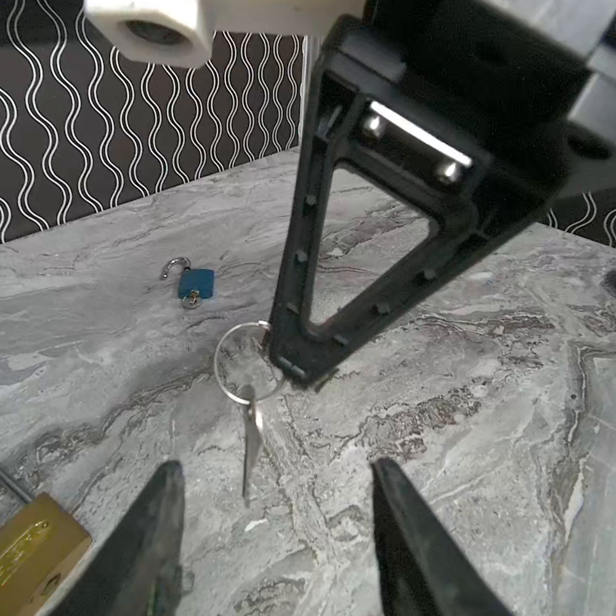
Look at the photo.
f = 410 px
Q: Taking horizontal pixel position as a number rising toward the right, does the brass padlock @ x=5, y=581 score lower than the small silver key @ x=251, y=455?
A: yes
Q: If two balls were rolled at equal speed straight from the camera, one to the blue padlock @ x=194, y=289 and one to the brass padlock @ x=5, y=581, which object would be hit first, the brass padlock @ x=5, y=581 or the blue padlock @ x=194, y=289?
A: the brass padlock
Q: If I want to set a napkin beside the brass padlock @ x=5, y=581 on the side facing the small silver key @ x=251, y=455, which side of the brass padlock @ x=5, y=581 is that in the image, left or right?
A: right
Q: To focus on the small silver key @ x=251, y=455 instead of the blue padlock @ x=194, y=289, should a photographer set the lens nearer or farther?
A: nearer
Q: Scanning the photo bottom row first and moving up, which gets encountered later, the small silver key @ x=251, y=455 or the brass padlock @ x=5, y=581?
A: the small silver key
